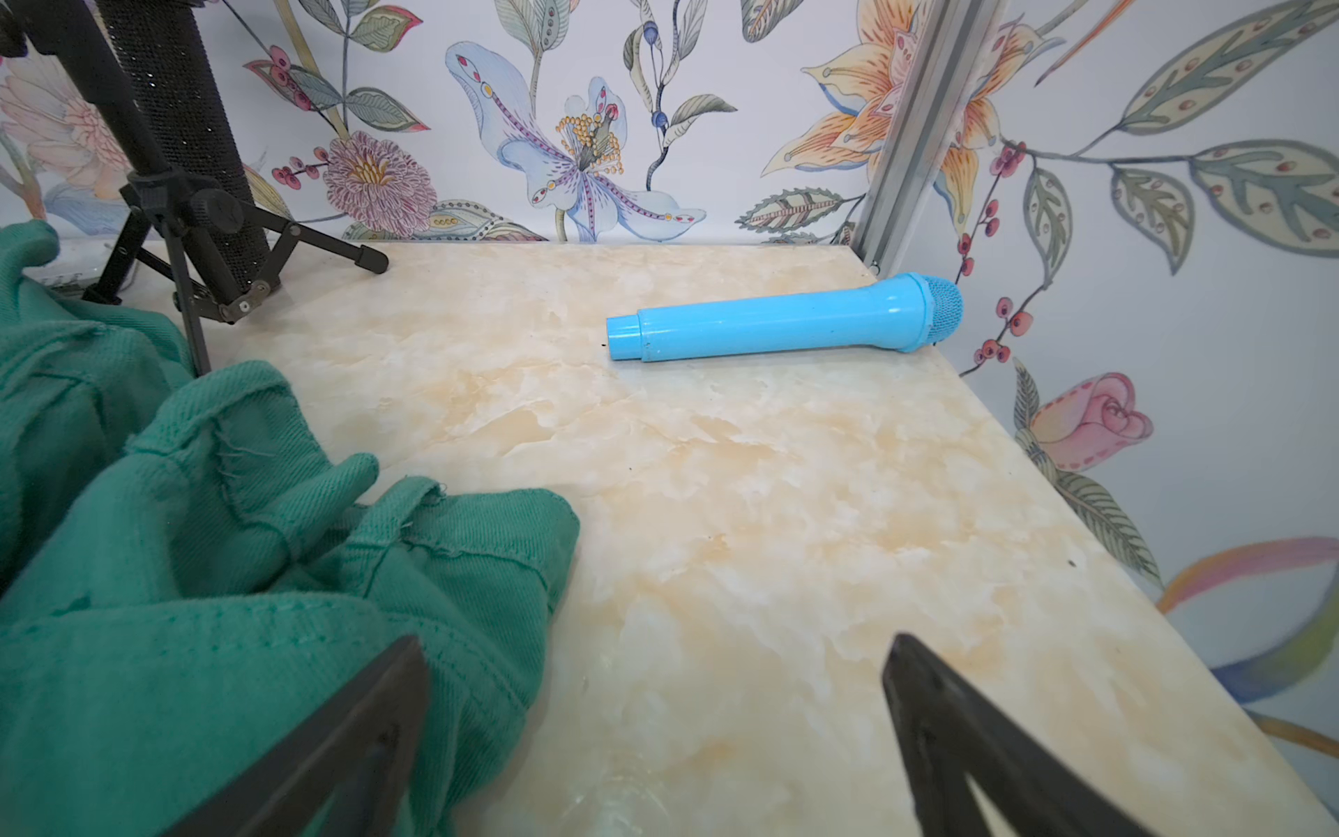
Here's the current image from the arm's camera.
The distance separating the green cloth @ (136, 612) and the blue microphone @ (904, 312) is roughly 34.3 centimeters.
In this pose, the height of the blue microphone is 4.3 centimeters.
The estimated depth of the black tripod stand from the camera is 24.0 centimeters.
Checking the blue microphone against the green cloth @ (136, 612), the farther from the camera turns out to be the blue microphone.
